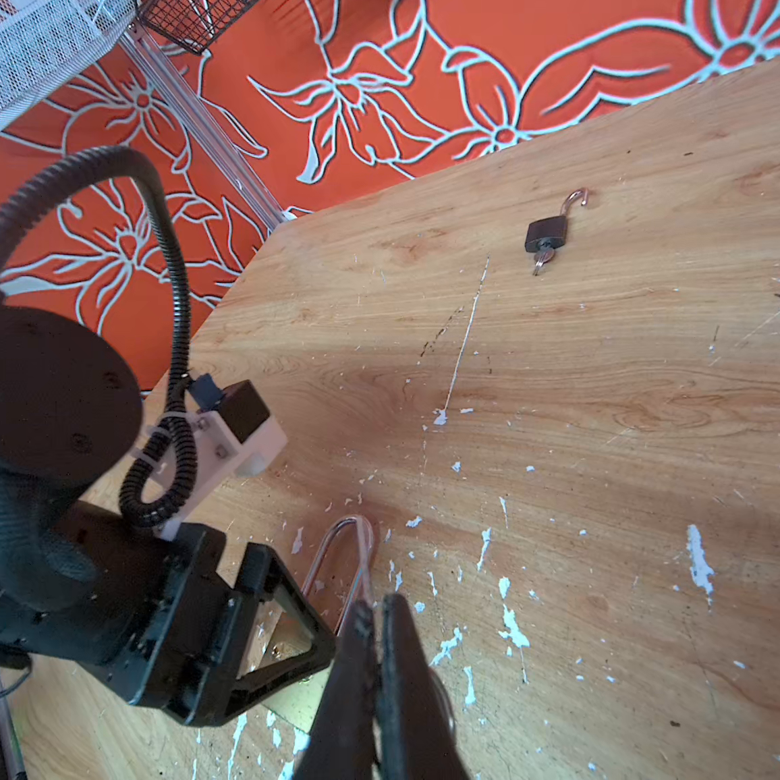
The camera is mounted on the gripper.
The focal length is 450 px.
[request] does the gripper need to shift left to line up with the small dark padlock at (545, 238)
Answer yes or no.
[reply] no
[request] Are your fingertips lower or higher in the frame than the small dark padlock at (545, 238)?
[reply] lower
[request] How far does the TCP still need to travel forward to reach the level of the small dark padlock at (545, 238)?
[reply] 327 mm
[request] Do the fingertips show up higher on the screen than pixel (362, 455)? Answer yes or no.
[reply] no
